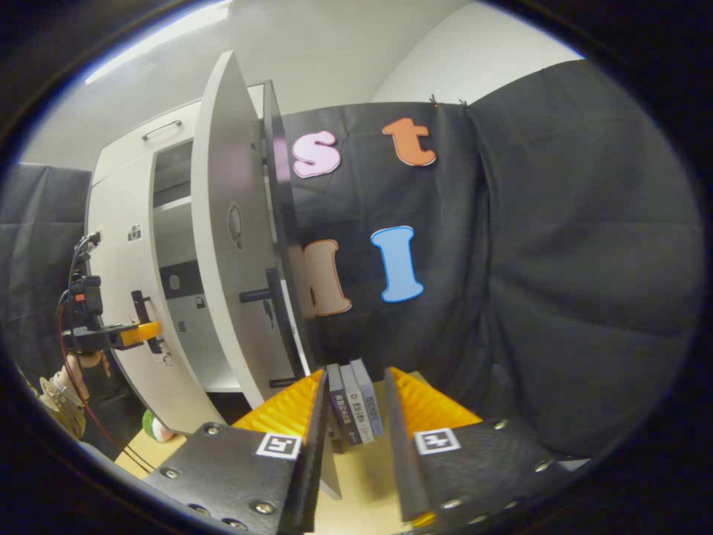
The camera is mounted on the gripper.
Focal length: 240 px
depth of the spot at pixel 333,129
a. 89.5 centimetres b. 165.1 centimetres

a

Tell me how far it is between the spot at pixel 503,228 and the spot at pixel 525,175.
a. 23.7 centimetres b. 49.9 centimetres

a

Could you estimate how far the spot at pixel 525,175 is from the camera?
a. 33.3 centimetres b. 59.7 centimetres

b

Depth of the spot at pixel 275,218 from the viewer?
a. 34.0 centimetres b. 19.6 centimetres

a

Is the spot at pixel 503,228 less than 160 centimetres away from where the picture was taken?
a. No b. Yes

b

